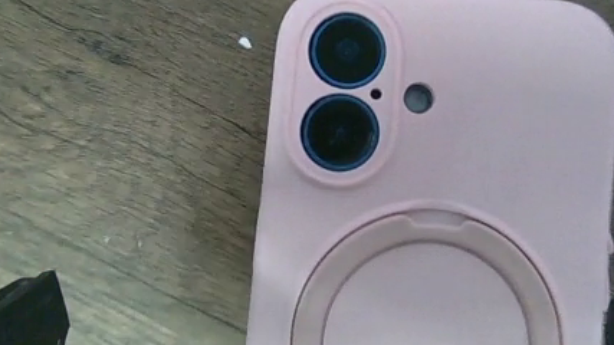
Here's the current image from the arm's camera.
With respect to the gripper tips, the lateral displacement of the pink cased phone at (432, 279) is 0.7 in right.
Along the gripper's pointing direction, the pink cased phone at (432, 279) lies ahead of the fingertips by 0.8 in.
